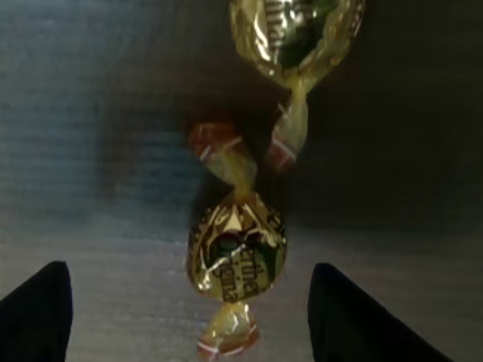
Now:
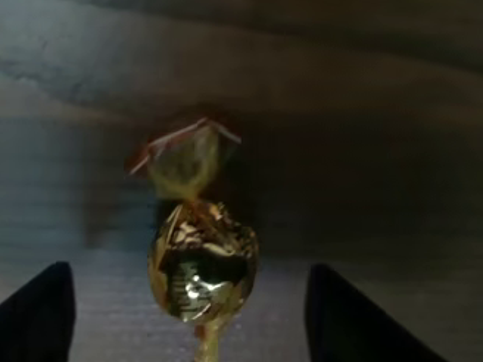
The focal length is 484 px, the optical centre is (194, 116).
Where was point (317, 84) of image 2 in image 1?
out of view
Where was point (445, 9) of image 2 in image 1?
out of view
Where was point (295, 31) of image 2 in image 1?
out of view
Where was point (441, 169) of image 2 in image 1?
out of view
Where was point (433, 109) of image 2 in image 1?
out of view
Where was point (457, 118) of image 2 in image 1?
out of view
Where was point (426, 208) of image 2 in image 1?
out of view
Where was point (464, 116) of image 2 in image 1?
out of view
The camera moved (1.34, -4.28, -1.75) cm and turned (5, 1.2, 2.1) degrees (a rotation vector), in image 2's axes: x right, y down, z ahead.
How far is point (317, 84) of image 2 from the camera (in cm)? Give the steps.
Match in image 1: out of view, so can't triangulate
Depth ≈ 9.5 cm
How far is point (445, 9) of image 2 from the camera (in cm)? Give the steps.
Match in image 1: out of view, so can't triangulate
Depth ≈ 9.1 cm
